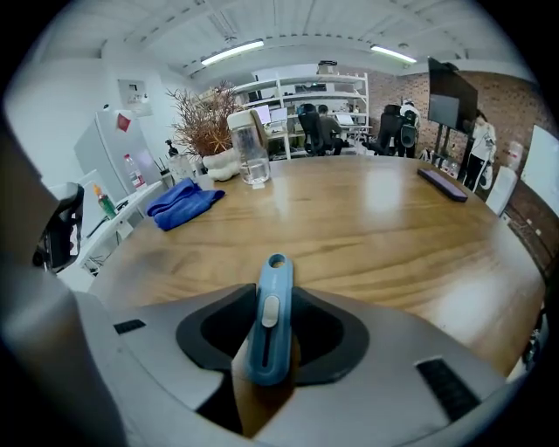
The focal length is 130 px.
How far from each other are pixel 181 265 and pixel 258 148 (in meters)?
0.260

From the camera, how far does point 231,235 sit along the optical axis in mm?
182

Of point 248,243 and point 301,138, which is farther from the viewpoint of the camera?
point 301,138

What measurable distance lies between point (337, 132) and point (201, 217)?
8.711ft

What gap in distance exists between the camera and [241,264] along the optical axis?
141 mm

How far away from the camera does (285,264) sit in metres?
0.124

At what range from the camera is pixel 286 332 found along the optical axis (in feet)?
0.283

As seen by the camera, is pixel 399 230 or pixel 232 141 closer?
pixel 399 230

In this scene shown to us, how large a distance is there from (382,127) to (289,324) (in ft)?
8.418

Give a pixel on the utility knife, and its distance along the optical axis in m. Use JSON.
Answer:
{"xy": [269, 323], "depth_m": 0.089}

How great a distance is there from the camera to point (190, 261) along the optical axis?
153mm

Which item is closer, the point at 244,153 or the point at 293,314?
the point at 293,314

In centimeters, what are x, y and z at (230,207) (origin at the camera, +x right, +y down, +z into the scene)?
(-9.1, -2.8, 24.5)

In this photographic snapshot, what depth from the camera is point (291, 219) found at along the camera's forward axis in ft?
0.618

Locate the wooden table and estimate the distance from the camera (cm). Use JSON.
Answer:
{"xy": [392, 235], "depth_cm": 13.1}

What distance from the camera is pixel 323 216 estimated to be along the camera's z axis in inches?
7.18

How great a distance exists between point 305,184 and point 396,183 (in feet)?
0.670

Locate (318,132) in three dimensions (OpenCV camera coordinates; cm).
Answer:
(69.3, -151.2, 191.8)

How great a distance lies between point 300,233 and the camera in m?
0.165
